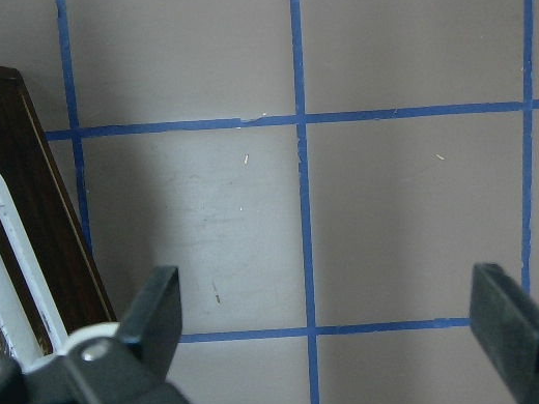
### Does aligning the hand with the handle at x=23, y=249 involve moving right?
no

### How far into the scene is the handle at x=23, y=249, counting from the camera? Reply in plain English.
The distance from the camera to the handle at x=23, y=249 is 0.356m.

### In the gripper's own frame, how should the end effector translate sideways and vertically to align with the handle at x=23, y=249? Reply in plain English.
The sideways and vertical offset from the gripper's axis to the handle at x=23, y=249 is 0.212m left and 0.068m down.

